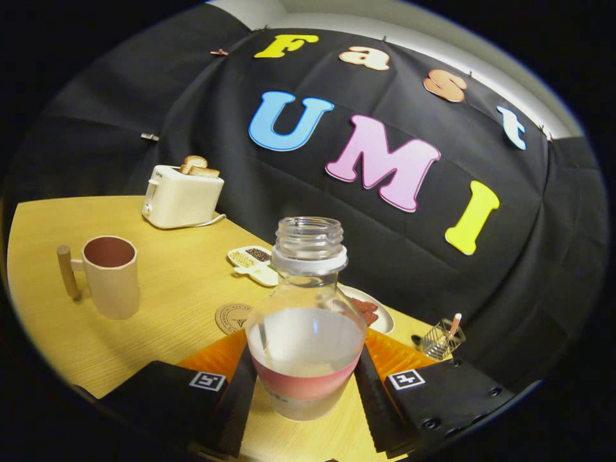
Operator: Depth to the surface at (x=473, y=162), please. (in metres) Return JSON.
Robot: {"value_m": 0.574}
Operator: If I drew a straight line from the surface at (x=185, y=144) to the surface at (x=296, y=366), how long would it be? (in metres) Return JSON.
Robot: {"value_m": 1.123}
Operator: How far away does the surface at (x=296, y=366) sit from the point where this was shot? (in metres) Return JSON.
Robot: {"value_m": 0.077}
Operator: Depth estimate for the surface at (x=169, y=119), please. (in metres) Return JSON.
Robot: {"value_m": 0.814}
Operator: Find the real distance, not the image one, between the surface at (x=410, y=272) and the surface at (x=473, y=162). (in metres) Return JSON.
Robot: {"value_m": 0.557}
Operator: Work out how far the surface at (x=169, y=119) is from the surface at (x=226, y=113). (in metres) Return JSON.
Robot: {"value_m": 0.410}
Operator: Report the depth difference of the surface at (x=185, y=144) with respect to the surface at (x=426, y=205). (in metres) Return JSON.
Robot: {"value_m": 0.191}
